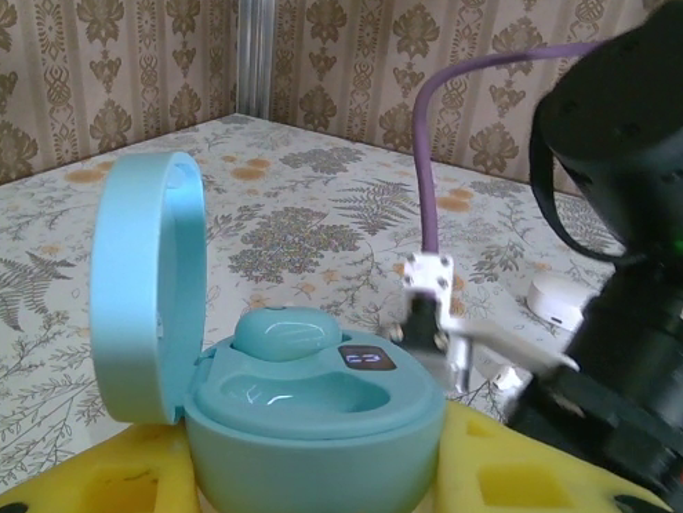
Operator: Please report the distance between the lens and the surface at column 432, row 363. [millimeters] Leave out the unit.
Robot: 217
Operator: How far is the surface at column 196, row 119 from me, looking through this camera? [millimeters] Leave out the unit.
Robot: 802
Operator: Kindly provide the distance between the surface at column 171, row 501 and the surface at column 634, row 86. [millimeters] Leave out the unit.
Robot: 176
